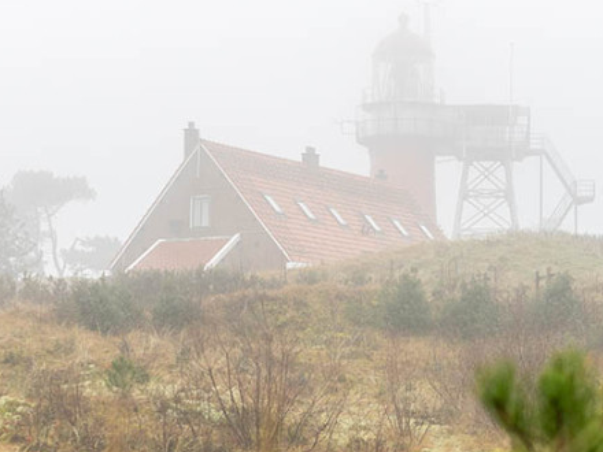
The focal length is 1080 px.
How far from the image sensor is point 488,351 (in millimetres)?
17756

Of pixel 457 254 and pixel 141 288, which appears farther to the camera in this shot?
pixel 457 254

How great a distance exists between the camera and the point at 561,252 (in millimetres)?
32650

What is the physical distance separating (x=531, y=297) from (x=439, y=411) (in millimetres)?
7892

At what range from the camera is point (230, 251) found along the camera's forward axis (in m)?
38.2

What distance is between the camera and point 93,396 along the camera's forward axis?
1549cm

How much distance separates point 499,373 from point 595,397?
1.16 feet

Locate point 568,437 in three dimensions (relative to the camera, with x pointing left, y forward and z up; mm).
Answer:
(-763, 3034, -607)

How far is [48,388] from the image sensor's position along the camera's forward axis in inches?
622

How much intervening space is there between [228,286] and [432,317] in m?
6.16

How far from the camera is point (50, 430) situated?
46.7 ft

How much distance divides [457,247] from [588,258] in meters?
4.23

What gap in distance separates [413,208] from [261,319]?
30707 mm

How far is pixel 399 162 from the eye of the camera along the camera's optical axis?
53398mm

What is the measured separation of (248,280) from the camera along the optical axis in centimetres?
2670

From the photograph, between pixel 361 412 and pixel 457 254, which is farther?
pixel 457 254

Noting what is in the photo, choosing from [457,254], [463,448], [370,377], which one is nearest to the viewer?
[463,448]

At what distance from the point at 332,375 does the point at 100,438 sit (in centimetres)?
456

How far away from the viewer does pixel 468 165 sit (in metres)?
54.5

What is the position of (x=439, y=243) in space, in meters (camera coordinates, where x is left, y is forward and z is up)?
(-4.52, 35.43, -0.56)

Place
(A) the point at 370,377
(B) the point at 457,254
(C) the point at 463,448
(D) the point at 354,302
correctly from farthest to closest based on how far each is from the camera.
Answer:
1. (B) the point at 457,254
2. (D) the point at 354,302
3. (A) the point at 370,377
4. (C) the point at 463,448

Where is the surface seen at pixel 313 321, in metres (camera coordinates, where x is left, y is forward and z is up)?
(-0.23, 21.49, -1.89)

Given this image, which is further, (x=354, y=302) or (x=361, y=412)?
(x=354, y=302)
